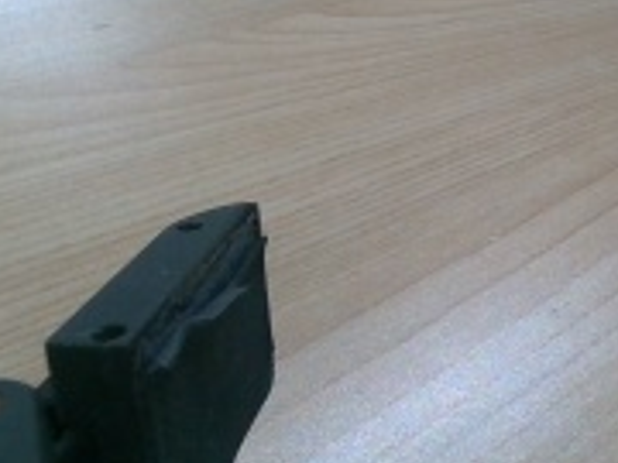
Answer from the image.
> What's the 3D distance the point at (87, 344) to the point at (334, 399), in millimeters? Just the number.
90
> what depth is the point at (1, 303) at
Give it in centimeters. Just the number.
17.1
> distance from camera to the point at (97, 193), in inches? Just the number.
7.6
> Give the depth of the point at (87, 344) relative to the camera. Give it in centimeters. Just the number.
7.4
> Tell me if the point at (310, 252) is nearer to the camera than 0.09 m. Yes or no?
No.
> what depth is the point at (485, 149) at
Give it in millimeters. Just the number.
210
